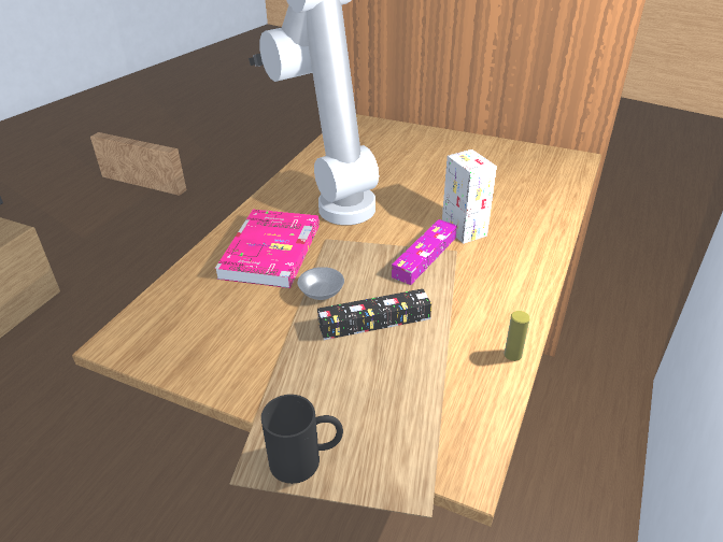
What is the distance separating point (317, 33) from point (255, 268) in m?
0.48

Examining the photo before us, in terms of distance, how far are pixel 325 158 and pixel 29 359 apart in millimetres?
1444

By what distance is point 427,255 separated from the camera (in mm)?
1225

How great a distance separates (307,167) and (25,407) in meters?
1.22

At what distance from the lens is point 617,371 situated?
2.04m

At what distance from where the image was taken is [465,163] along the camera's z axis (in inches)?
48.94

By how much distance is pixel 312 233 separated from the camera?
1.33 meters

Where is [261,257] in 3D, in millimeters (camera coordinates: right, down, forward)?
(-203, -27, 1240)

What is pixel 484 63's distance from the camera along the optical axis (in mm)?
1625

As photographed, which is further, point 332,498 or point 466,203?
point 466,203

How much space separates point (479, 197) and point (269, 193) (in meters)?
0.53

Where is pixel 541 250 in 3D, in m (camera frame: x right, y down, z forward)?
(0.379, -0.044, 1.297)

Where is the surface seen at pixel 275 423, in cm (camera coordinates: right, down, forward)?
(-12.2, 21.7, 87.0)

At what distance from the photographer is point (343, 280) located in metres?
1.18

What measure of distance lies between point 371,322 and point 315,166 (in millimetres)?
444

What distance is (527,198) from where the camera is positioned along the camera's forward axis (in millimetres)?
1463

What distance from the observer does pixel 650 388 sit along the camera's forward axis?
77.85 inches

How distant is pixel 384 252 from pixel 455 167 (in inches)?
8.96

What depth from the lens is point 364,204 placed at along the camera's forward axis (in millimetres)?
1384
